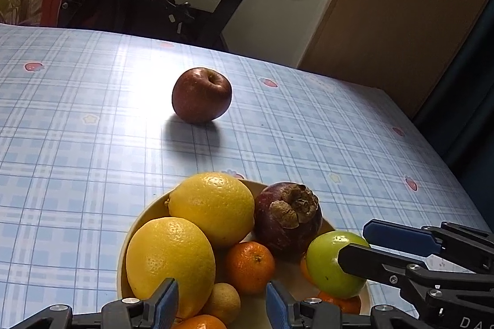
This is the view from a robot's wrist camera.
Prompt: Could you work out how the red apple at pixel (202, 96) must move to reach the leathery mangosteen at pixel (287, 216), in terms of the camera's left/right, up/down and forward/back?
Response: right 6.8 cm, down 12.1 cm, back 9.2 cm

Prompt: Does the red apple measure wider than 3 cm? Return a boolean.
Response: true

